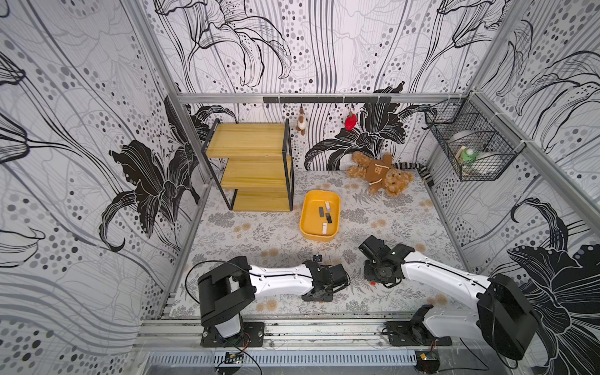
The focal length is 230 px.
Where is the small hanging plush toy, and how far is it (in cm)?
(302, 122), 95.7 cm
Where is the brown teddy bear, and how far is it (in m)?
(380, 173), 1.117 m
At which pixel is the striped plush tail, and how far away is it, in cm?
(424, 172), 123.1 cm
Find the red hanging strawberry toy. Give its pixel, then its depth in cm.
(350, 122), 96.1 cm
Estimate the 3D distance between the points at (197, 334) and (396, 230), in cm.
85.6
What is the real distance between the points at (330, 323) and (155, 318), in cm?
64.0
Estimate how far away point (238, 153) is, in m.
0.808
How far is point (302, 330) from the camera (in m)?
0.769
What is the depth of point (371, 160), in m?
1.160
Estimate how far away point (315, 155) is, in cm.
119.8
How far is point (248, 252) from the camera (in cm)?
94.9
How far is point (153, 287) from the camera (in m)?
0.844
